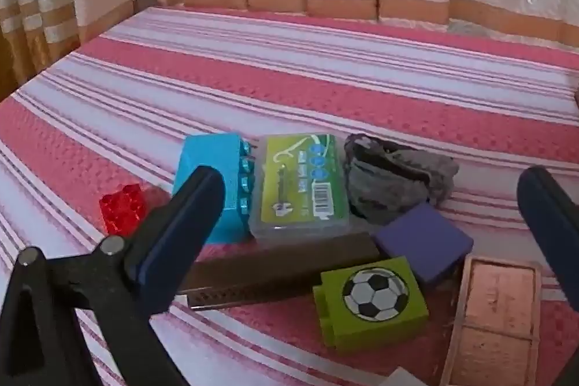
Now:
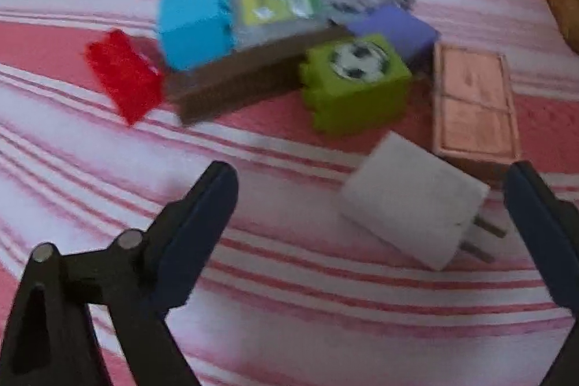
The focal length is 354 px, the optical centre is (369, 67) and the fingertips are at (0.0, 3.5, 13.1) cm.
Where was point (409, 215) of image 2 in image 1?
out of view
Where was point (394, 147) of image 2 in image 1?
[399, 385]
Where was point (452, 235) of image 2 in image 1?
out of view
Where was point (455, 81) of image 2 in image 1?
[479, 306]
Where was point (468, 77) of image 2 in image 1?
[495, 300]
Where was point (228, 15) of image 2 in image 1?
[246, 204]
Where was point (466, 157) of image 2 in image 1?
out of view
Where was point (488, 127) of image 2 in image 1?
[505, 359]
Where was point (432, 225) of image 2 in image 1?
out of view
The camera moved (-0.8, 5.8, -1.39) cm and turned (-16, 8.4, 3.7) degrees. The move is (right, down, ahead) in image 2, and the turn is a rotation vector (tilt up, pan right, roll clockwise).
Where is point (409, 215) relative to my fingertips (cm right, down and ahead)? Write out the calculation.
Same point in image 1: out of view, so can't triangulate
Estimated depth ≈ 11.8 cm
Right of the camera ≈ 1.4 cm
Down from the camera ≈ 5.3 cm
Offset = (right, down, depth) - fingertips = (1.4, 5.3, 11.8) - (0.0, 3.5, 13.1) = (1.4, 1.8, -1.3) cm
Would the fingertips close on that exact spot? maybe
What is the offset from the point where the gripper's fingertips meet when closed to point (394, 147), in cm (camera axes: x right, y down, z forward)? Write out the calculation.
Same point in image 1: (399, 385)
Lens distortion: too large to triangulate
Estimated depth ≈ 13.7 cm
Right of the camera = (x - centre x) * depth / focal length = (394 - 369) * 13.7 / 354 = 1.0 cm
Down from the camera = (y - centre y) * depth / focal length = (147 - 67) * 13.7 / 354 = 3.1 cm
Offset = (right, down, depth) - fingertips = (1.0, 3.1, 13.7) - (0.0, 3.5, 13.1) = (1.0, -0.4, 0.6) cm
Would the fingertips close on that exact spot? maybe
